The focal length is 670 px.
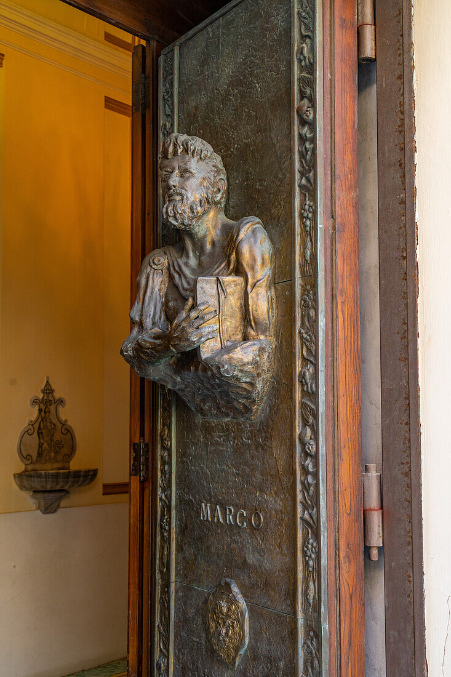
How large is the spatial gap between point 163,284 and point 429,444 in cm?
84

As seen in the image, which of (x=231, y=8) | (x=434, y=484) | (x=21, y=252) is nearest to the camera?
(x=434, y=484)

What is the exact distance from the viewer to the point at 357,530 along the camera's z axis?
1609 mm

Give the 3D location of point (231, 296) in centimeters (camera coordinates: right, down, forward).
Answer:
(1, -11, 167)

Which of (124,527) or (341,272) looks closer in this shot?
(341,272)

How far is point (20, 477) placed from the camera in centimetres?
378

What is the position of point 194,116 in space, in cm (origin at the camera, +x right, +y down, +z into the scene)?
(-9, -68, 204)

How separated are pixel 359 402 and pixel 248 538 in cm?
46

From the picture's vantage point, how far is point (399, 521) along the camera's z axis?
161 centimetres

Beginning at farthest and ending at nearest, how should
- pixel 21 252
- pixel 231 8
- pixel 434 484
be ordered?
pixel 21 252
pixel 231 8
pixel 434 484

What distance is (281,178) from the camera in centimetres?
172

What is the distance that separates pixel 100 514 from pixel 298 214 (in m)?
3.07

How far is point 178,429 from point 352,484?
23.5 inches

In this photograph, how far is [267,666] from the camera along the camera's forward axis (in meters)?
1.63

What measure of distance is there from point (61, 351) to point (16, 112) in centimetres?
145

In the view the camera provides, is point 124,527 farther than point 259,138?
Yes

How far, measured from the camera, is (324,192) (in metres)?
1.62

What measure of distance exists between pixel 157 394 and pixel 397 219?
2.94 ft

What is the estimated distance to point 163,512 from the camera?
2.03 meters

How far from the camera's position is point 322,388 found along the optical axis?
1571 mm

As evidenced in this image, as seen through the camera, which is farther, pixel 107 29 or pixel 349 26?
pixel 107 29

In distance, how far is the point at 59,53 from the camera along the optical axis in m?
4.17

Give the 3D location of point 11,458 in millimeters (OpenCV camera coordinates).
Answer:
(-1222, 686, 3795)
